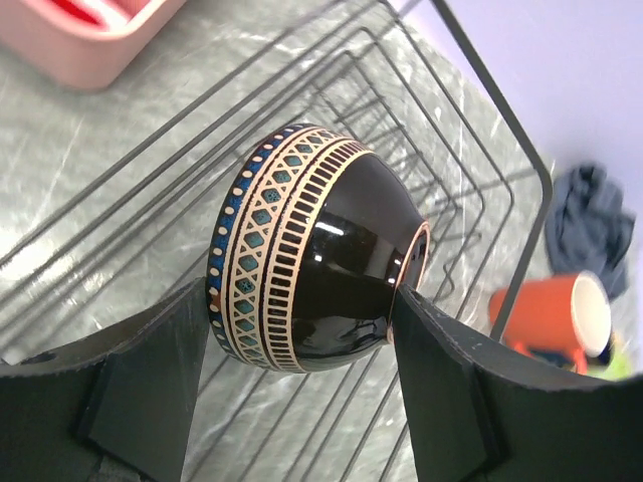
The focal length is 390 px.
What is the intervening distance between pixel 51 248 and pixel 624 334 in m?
0.86

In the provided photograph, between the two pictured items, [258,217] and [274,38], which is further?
[274,38]

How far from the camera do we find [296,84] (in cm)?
36.9

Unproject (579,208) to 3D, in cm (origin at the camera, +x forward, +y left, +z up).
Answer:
(59.2, -39.4, 5.4)

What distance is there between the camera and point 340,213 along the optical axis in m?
0.13

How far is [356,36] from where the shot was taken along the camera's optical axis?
425mm

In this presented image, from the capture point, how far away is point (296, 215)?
0.418 ft

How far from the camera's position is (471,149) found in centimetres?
51.4

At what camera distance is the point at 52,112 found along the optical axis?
25.4 cm

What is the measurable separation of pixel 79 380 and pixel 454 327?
8.0 centimetres

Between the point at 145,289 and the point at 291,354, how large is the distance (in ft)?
0.56

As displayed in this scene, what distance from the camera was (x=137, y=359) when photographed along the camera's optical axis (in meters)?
0.08

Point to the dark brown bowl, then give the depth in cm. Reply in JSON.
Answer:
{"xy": [322, 251], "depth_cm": 12.7}

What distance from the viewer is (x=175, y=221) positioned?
0.29 meters

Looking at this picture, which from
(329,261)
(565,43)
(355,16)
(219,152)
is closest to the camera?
(329,261)

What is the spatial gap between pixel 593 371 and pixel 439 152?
31.6cm

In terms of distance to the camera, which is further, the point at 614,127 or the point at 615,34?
the point at 614,127

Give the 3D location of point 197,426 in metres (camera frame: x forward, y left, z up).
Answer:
(0.273, 0.086, -0.128)
